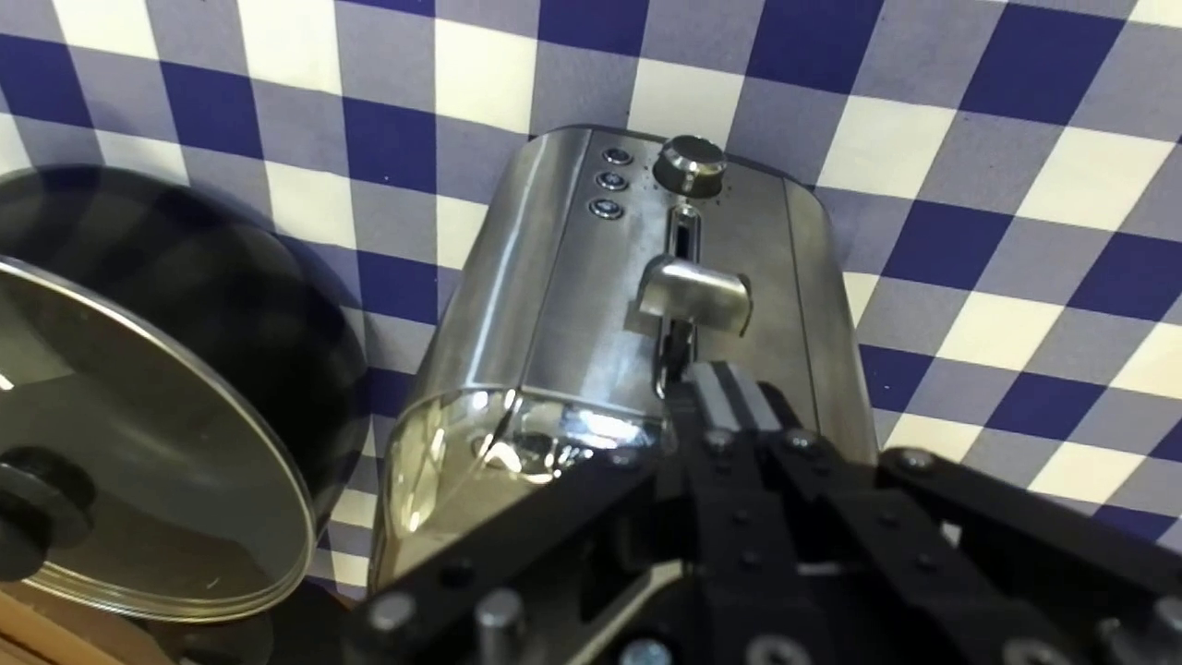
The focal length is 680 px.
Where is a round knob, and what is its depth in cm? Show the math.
Pixel: (691, 166)
Endpoints: (657, 158), (722, 175)
Apparent size = √((722 - 657)² + (175 - 158)²) = 67 px
Actual size ≈ 2.5 cm
Distance from the camera = focal length × actual size / apparent size = 680 × 2.5 / 67 = 25.4 cm
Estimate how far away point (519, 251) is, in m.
0.22
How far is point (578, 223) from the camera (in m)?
0.23
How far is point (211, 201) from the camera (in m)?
0.35
